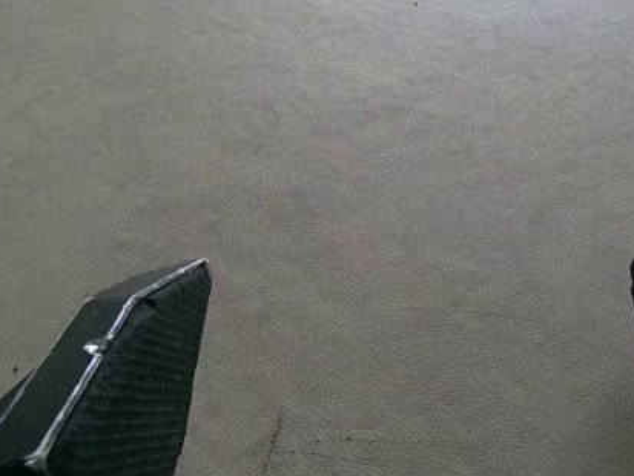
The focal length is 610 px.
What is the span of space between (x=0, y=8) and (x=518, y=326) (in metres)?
0.20

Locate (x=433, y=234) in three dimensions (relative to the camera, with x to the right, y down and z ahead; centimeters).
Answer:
(2.5, -0.1, 12.8)

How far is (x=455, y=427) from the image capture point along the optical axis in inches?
4.05

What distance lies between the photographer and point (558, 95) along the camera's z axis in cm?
15.4

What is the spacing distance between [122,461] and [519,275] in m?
0.08

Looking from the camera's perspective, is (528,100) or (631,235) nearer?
(631,235)

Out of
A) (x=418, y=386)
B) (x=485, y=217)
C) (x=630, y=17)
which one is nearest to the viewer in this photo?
(x=418, y=386)

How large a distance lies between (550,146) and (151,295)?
10.3 cm

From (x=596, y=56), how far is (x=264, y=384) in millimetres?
129

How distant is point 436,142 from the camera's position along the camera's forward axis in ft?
0.48

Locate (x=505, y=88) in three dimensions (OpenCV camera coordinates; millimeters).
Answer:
(50, -40, 157)

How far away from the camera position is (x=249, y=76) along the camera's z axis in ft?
0.56

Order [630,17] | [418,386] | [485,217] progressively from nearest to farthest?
[418,386] < [485,217] < [630,17]

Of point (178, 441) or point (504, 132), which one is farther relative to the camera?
point (504, 132)

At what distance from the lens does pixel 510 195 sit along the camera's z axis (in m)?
0.13

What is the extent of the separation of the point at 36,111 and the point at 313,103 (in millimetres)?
76

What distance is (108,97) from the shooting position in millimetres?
170

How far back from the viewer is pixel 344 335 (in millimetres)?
116

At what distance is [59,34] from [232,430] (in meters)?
0.14

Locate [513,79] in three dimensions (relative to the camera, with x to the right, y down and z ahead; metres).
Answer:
(0.053, -0.043, 0.160)

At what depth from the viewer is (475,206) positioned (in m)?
0.13

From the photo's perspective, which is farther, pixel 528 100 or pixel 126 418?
pixel 528 100

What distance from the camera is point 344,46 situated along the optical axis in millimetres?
177
